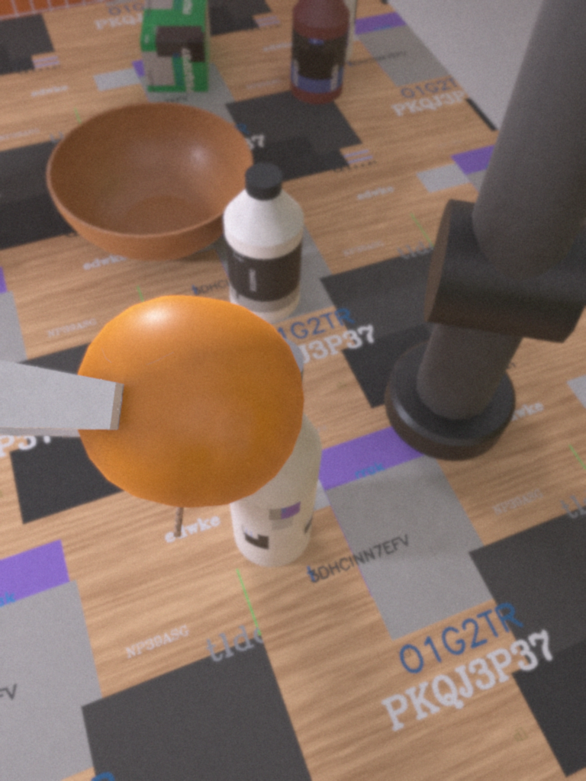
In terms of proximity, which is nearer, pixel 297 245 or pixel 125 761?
pixel 125 761

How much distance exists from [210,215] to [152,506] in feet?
1.061

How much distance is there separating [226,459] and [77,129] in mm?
578

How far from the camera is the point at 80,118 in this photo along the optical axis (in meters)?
0.785

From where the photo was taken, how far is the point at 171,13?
0.794 metres

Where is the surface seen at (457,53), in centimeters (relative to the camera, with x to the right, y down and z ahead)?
(51.8, -106.1, 208.8)

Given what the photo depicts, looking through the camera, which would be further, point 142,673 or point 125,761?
point 142,673

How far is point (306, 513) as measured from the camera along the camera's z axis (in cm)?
44.1

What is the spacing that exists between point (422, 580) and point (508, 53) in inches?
82.24

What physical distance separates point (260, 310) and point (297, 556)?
0.757 feet

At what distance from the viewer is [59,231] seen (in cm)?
68.6

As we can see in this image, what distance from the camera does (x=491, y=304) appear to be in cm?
40.8

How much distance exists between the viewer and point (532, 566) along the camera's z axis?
51.0 cm

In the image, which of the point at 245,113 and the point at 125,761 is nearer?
the point at 125,761

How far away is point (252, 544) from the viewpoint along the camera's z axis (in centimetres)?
47.0

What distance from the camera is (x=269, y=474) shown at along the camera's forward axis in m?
0.206

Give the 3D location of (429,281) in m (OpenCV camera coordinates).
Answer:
(0.095, -0.076, 0.461)
